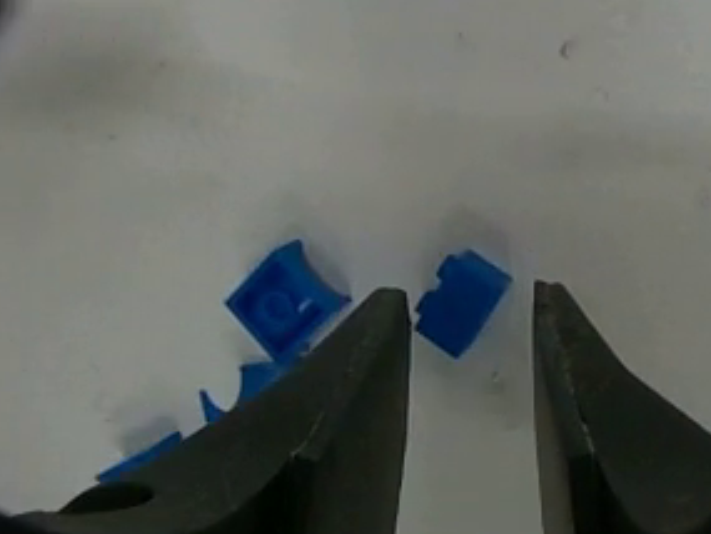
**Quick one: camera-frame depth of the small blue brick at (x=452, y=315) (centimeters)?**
The depth is 17 cm.

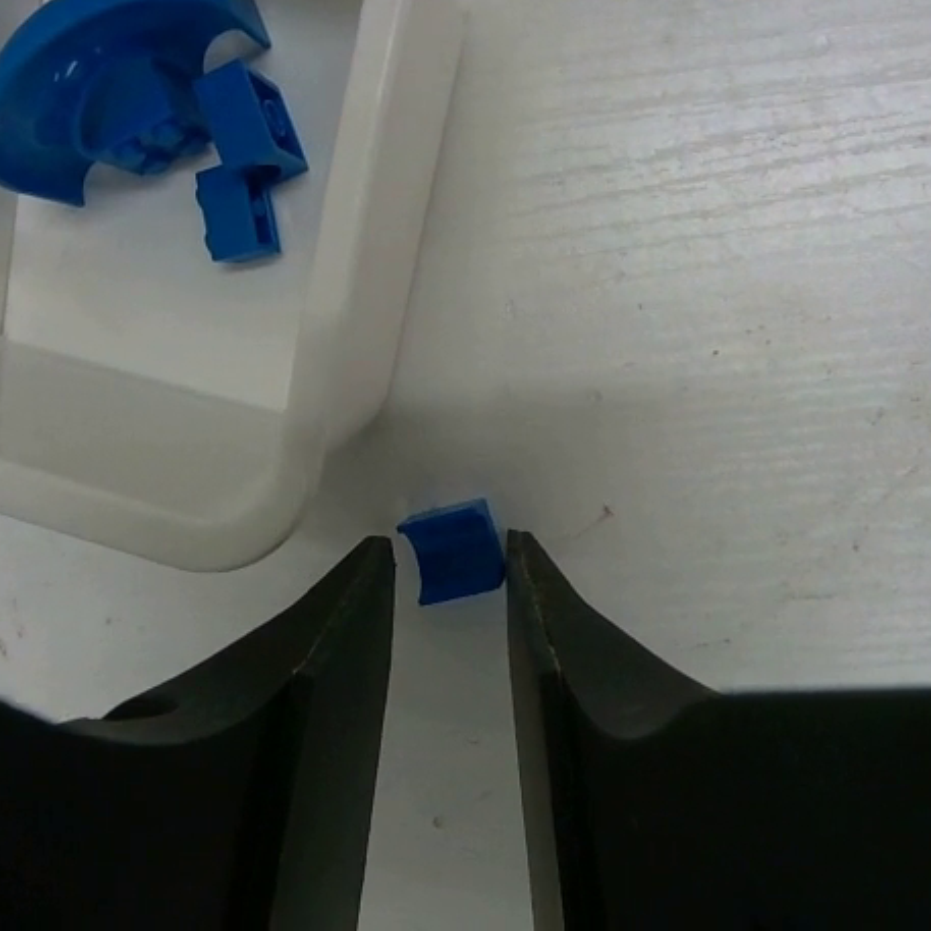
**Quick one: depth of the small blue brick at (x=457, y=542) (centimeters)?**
The depth is 15 cm.

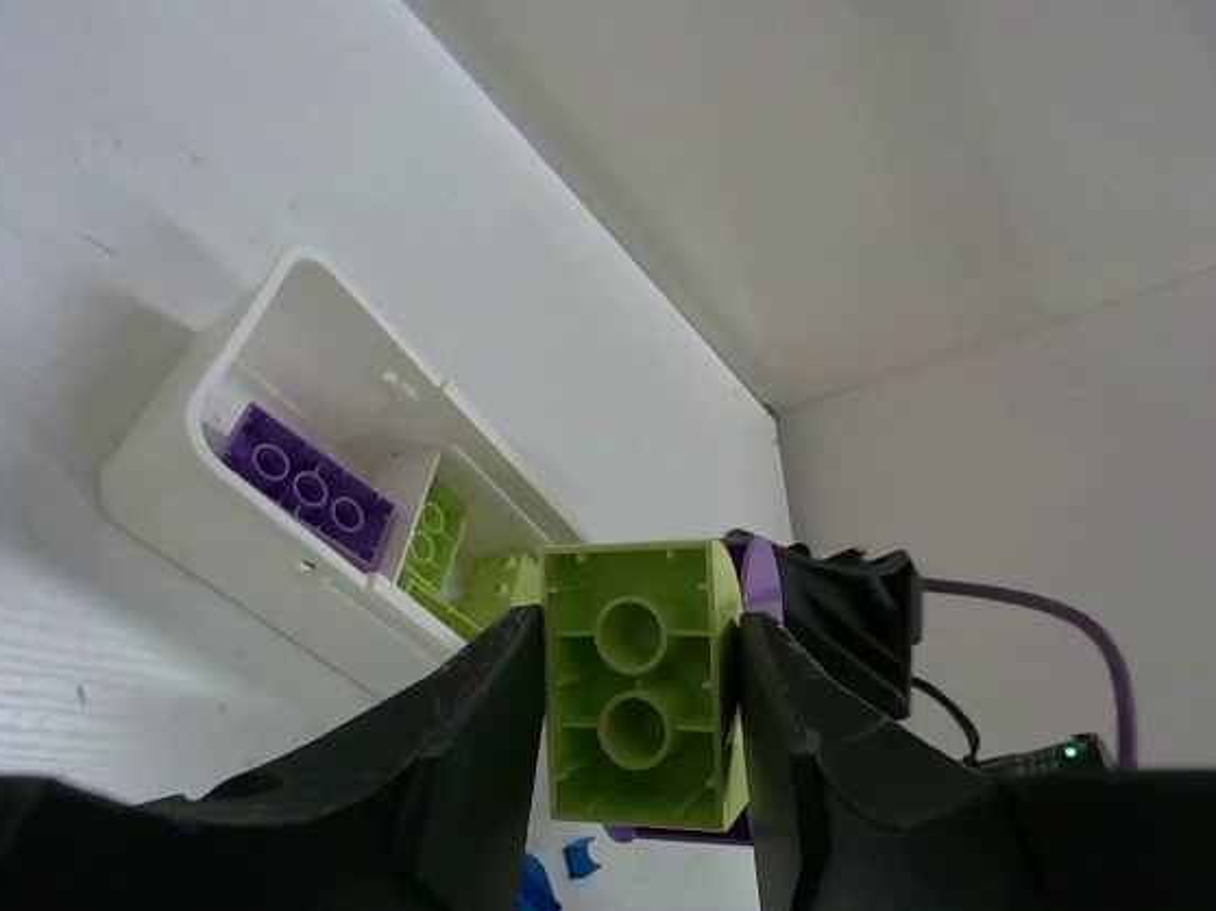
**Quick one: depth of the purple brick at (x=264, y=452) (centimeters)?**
The depth is 29 cm.

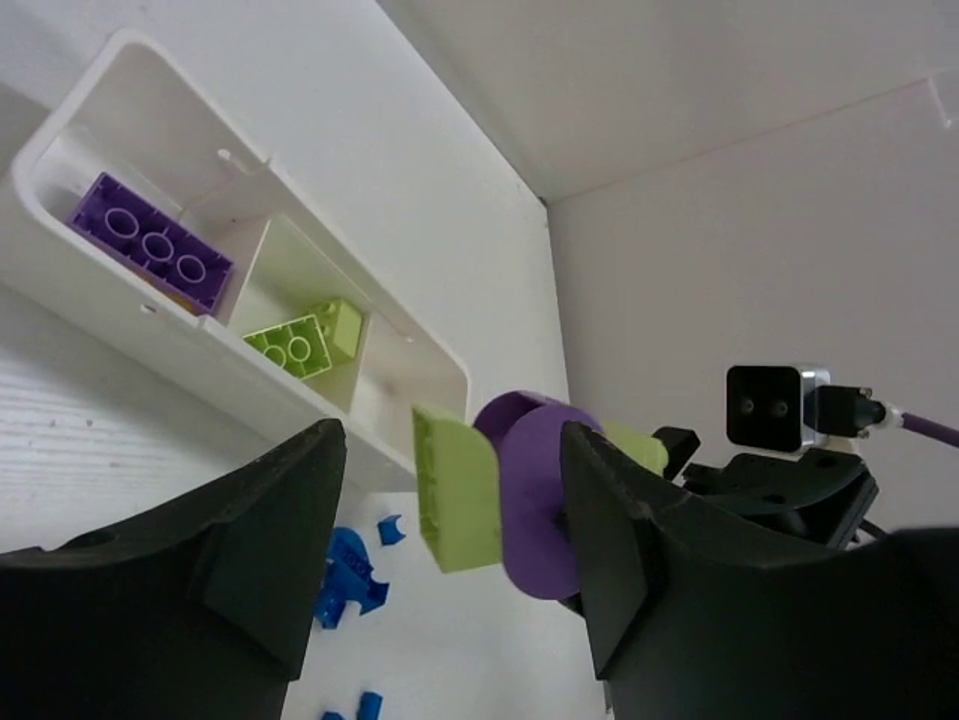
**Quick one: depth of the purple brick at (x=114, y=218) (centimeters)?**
The depth is 24 cm.

